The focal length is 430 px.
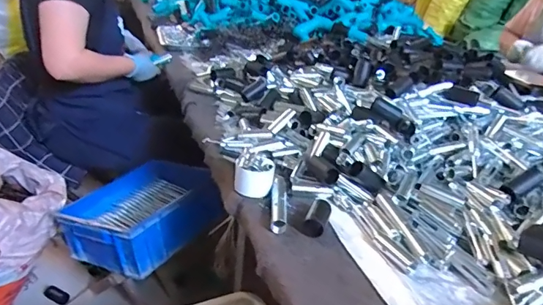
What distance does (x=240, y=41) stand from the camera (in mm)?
1491

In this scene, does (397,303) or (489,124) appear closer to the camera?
(397,303)

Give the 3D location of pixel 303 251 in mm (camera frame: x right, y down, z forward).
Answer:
(45, 142, 614)

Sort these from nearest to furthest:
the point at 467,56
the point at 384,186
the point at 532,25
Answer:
the point at 384,186 < the point at 467,56 < the point at 532,25

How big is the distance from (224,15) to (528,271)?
1.410 meters

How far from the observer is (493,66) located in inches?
43.03

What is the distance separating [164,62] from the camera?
1357mm

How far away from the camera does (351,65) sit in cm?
106.6

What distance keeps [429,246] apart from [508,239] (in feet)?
0.394

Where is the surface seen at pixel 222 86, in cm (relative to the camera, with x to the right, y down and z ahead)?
(-12.8, -17.1, 112.1)

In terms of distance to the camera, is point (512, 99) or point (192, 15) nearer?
point (512, 99)

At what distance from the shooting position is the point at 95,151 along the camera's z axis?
54.08 inches

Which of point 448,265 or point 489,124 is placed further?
point 489,124

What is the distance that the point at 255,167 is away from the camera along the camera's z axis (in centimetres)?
70.2

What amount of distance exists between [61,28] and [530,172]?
1071 millimetres

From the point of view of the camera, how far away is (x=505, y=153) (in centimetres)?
83.3

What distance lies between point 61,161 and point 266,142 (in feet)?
2.658

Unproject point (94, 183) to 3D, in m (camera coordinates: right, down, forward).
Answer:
(-0.583, 0.101, 1.424)

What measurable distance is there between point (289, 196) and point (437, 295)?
0.275 meters

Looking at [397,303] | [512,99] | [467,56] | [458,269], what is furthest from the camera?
[467,56]

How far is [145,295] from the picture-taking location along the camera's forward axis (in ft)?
4.175

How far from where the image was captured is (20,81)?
1323 mm

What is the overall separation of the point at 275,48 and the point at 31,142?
2.631ft
